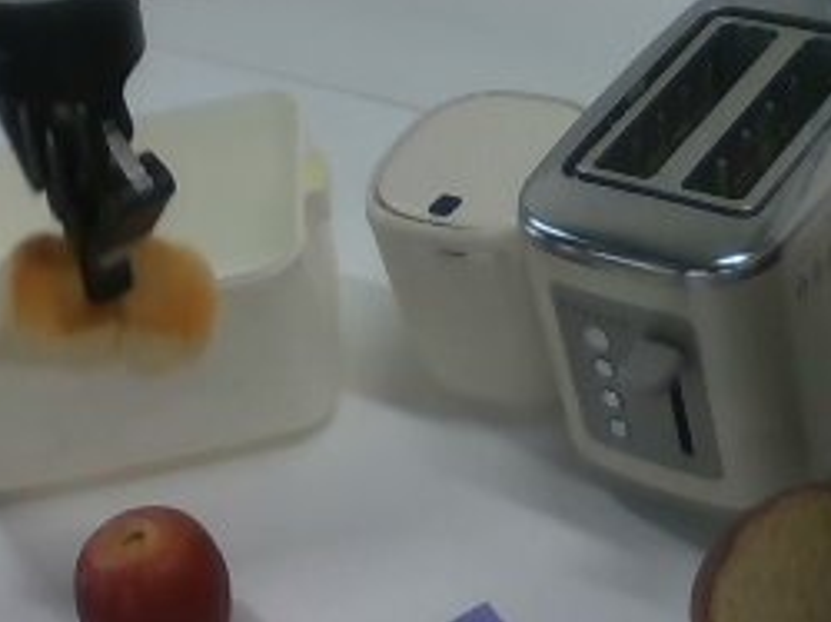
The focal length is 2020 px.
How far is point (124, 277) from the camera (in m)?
0.94
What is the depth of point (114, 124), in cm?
87.2
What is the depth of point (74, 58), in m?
0.84
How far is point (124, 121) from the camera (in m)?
0.87
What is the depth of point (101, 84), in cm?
85.7
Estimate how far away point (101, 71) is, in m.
0.85
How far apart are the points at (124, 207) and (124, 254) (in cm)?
7.8
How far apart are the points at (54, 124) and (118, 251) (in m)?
0.08
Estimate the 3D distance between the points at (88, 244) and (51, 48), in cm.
11.8
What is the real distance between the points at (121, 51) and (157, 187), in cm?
6.1
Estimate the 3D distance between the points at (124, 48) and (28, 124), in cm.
6.9
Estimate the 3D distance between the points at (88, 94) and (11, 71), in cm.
3.3
